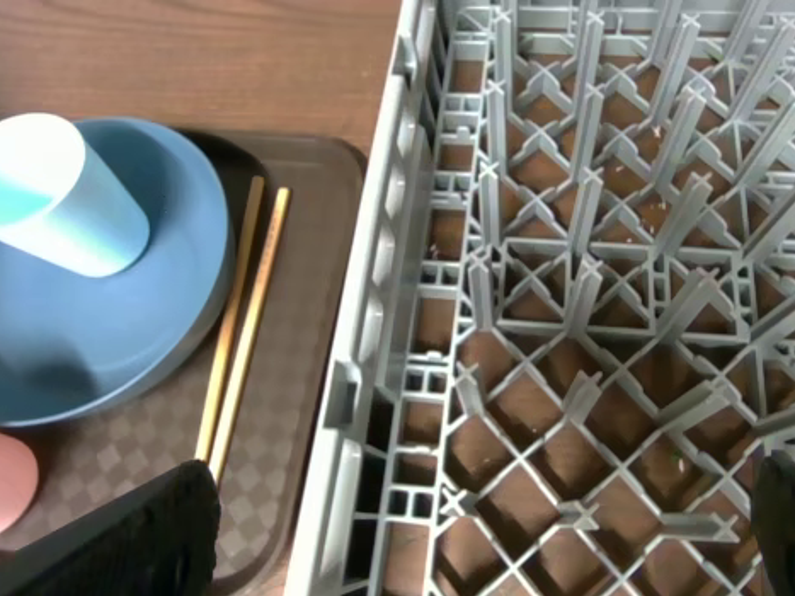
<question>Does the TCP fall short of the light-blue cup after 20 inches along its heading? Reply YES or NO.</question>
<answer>NO</answer>
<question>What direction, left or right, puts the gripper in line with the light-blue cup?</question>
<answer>Left</answer>
